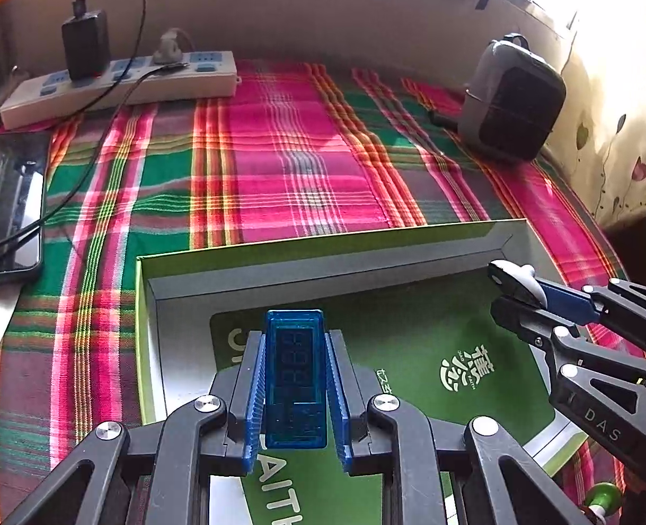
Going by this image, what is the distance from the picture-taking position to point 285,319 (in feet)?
0.387

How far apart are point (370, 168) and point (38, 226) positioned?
23.8 centimetres

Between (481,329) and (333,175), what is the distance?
0.477ft

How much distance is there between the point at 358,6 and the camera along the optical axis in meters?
0.339

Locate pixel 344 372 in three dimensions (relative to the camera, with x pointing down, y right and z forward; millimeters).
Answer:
(32, 7, 92)

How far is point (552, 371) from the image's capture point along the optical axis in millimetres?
117

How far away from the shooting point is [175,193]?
0.604 ft

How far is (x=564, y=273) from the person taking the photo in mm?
241

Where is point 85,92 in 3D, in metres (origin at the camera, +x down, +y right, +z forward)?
(-0.155, -0.211, 0.207)

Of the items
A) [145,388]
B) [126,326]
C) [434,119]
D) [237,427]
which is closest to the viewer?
[237,427]

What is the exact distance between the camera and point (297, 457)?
0.387ft

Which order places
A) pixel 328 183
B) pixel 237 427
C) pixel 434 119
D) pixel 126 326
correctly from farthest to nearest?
1. pixel 434 119
2. pixel 328 183
3. pixel 126 326
4. pixel 237 427

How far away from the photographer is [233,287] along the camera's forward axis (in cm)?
15.2

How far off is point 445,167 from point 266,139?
0.535ft

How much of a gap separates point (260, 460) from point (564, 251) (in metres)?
0.317

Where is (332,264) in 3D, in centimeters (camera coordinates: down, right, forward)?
(0.1, 0.4, 16.2)

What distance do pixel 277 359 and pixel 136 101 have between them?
27.0 cm

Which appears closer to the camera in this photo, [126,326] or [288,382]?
[288,382]

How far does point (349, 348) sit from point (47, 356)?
150 mm

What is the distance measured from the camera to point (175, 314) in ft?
0.460

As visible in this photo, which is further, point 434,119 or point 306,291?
point 434,119

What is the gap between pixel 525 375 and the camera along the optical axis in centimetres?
16.8
